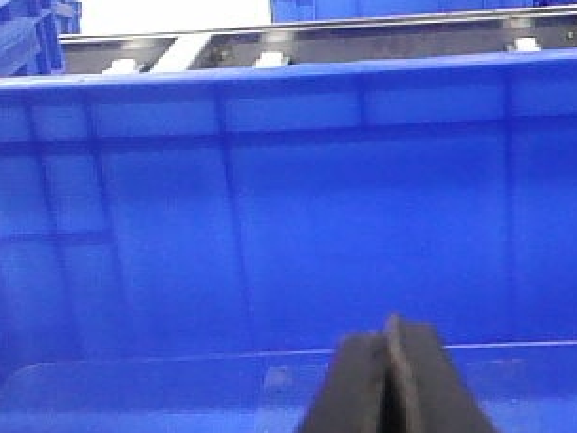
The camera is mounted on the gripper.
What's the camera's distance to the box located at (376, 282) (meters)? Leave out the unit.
0.48
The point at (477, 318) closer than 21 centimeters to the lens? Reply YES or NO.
NO
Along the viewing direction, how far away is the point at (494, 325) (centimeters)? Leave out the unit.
49
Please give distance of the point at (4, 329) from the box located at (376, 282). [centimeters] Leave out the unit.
20
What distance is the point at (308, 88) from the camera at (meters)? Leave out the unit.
0.44
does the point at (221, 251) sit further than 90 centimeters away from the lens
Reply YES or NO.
NO
